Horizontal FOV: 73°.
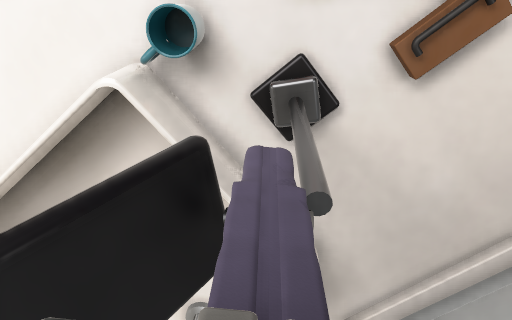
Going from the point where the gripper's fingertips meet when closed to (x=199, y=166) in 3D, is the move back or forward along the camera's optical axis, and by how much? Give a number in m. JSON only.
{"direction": "forward", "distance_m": 0.087}

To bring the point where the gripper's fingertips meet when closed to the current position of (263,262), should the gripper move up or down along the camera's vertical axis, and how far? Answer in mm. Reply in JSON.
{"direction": "down", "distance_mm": 26}

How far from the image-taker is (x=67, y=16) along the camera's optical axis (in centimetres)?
49.3

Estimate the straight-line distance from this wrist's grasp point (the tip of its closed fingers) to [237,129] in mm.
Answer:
392

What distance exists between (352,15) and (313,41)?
6.1 cm

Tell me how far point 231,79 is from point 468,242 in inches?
20.20

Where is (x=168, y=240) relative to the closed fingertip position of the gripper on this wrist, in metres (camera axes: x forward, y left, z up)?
(0.073, 0.067, -0.055)

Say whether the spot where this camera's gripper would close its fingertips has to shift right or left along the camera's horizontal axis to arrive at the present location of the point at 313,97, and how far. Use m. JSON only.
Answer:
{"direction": "right", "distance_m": 0.076}

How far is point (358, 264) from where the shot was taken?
661mm

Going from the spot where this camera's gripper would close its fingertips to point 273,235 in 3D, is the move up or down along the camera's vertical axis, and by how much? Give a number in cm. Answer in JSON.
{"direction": "down", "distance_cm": 2.1}

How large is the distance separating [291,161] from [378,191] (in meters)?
0.483

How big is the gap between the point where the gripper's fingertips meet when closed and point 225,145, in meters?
0.404

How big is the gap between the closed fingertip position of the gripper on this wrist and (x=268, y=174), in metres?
0.030

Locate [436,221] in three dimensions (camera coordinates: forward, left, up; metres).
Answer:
(0.613, -0.319, -0.109)

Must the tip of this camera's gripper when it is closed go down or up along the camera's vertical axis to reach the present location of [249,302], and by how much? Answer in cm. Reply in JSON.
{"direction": "down", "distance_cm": 3.1}

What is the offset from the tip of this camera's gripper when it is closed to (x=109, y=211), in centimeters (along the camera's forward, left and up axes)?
(3.5, 9.2, -2.9)

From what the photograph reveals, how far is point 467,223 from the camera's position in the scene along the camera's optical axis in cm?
61.2

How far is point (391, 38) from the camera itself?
0.487 m

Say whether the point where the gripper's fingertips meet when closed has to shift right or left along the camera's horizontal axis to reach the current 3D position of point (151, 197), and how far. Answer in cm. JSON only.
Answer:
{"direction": "left", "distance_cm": 7.4}

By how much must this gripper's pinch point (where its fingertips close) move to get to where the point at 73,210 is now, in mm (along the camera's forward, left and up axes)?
(22, 106, -26)
